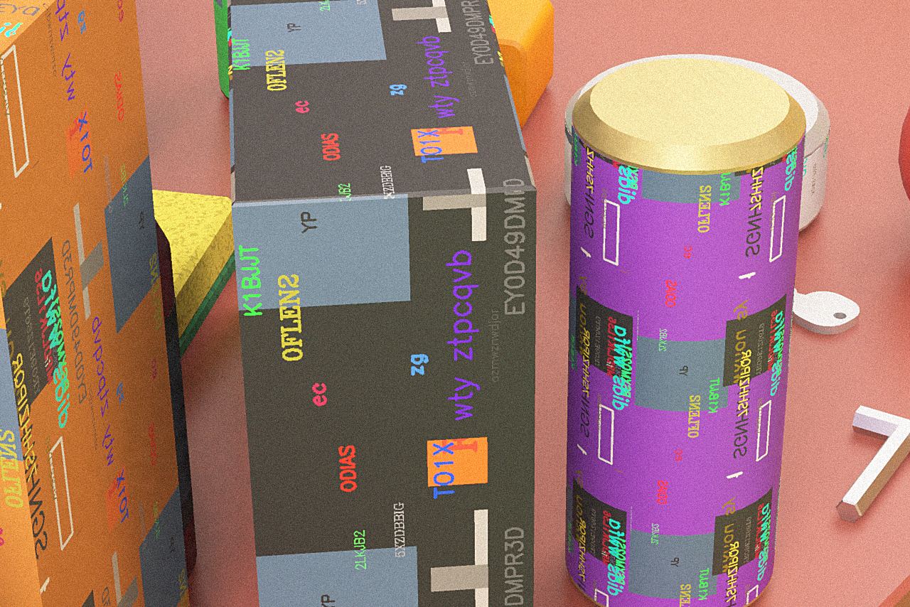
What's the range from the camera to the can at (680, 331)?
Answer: 52.7 cm
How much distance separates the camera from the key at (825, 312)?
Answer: 69.8 cm
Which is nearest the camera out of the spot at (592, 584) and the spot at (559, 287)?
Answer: the spot at (592, 584)
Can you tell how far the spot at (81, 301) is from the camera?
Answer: 45.7 cm
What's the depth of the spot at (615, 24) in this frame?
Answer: 88.6 cm
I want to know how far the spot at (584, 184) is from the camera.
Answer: 52.4 cm
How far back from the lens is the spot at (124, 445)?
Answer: 49.0 cm
